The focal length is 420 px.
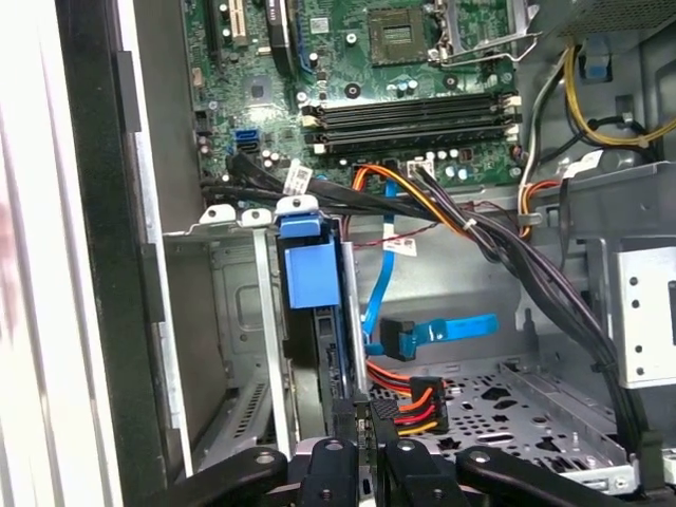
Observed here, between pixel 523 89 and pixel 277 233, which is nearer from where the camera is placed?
pixel 277 233

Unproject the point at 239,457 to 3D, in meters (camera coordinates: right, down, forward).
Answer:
(-0.025, 0.051, 0.106)

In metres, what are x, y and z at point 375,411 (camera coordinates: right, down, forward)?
(0.014, 0.053, 0.146)

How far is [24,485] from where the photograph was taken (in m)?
0.340

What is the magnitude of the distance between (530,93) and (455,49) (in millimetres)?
71

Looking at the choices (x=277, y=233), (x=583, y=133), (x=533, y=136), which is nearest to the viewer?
(x=277, y=233)

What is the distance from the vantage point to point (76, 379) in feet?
1.107

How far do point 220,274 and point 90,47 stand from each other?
0.197 metres

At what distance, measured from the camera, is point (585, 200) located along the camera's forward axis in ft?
0.809

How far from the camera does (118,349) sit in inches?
6.38

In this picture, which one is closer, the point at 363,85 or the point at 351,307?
the point at 351,307

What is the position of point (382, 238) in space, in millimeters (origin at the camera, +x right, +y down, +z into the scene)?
(32, -14, 284)

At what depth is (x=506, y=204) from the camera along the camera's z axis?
32.6cm

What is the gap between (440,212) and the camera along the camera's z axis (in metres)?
0.266

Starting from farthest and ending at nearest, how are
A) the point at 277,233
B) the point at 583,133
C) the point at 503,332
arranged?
the point at 503,332 → the point at 583,133 → the point at 277,233

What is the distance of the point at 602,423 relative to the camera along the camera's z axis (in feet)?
0.741

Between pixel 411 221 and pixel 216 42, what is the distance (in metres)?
0.192

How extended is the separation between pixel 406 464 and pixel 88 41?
0.182 meters

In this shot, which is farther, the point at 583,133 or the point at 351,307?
the point at 583,133

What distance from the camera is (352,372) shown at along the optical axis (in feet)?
0.631

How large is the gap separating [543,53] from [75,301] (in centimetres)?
41.2

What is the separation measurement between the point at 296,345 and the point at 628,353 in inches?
5.74

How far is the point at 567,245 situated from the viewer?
0.255 metres
